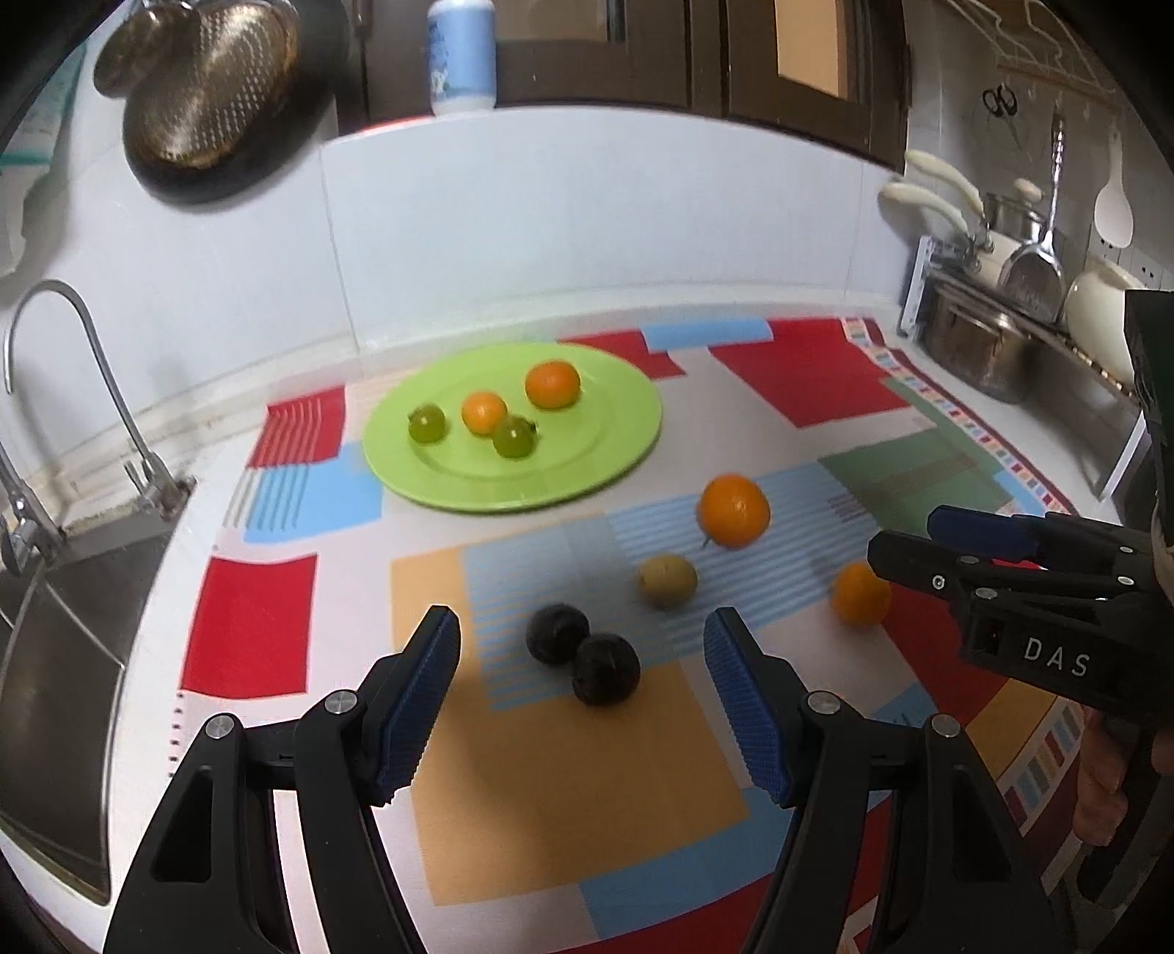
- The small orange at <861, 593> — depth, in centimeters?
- 18.7 centimeters
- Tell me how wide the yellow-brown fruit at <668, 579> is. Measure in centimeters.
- 3.0 centimeters
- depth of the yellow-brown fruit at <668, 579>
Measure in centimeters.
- 20.4 centimeters
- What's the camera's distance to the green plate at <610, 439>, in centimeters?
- 30.3 centimeters
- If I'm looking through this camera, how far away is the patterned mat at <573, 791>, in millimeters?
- 151 millimeters
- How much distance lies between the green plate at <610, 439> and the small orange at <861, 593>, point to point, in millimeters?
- 186 millimeters
